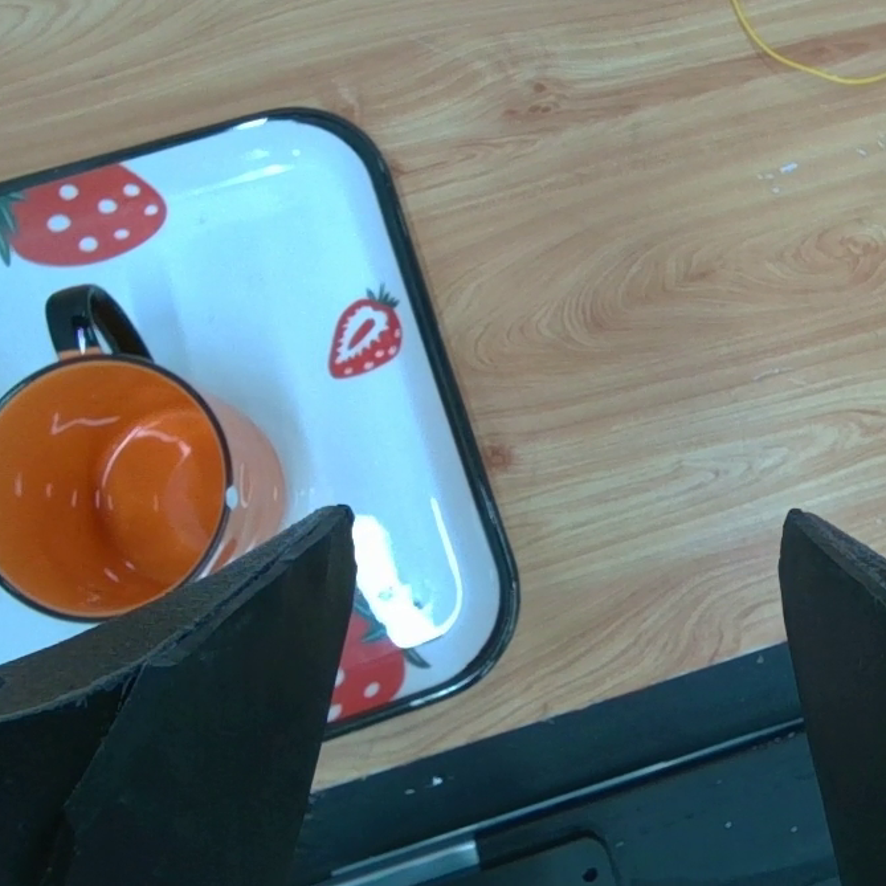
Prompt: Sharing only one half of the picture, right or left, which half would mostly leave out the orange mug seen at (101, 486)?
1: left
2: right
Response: 2

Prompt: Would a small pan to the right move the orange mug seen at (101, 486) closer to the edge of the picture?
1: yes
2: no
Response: 1

